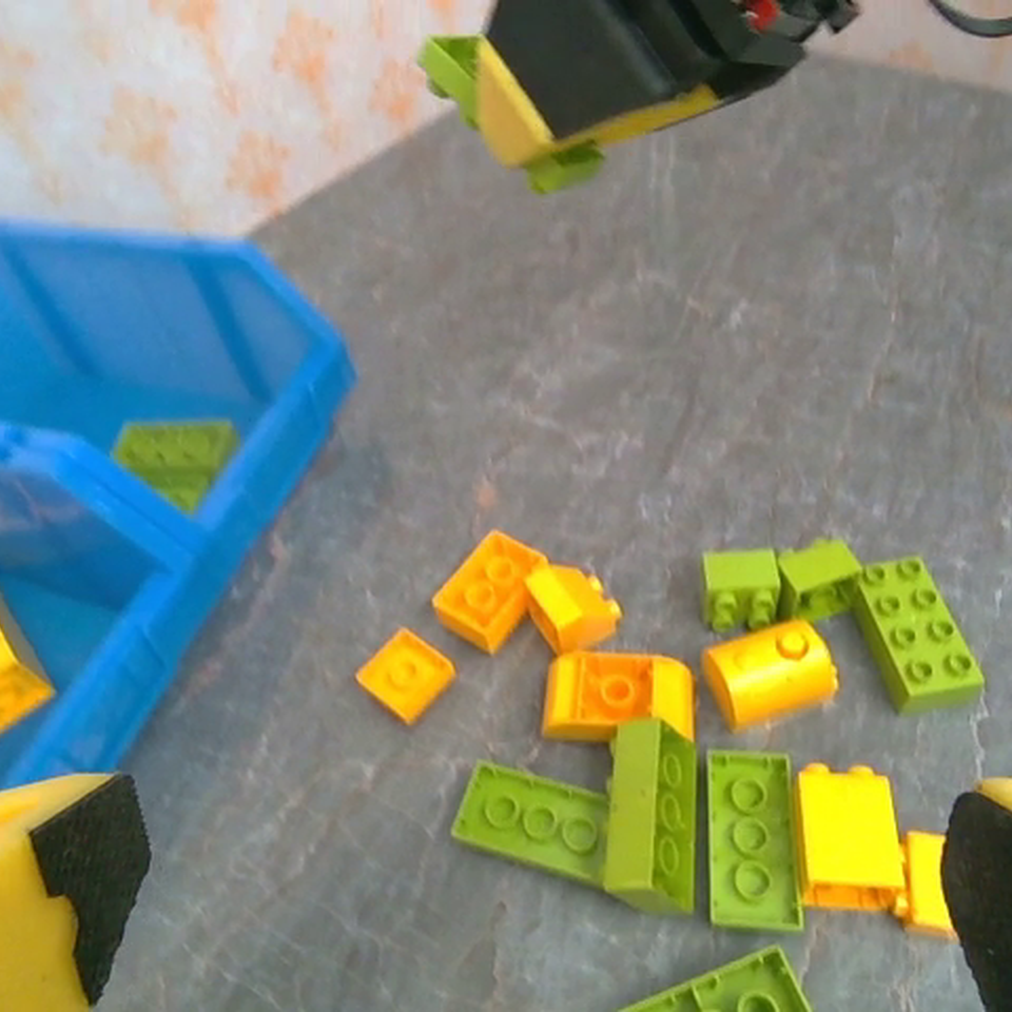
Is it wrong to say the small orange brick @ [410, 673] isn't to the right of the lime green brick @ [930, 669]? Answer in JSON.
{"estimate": "no"}
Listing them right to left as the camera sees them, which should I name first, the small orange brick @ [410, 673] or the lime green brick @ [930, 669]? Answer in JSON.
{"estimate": "the lime green brick"}
